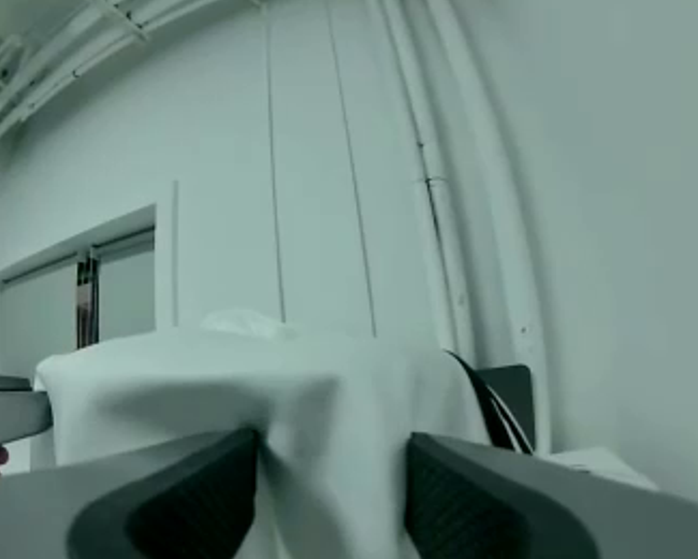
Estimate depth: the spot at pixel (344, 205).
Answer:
about 1061 mm
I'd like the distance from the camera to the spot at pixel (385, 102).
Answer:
about 1063 mm
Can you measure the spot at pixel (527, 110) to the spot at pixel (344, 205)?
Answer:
about 694 mm
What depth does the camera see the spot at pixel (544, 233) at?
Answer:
about 889 mm
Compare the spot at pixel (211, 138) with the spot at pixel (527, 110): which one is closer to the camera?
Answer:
the spot at pixel (527, 110)
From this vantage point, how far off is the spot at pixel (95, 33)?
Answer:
about 1195 mm
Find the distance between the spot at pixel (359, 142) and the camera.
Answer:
about 1071 mm
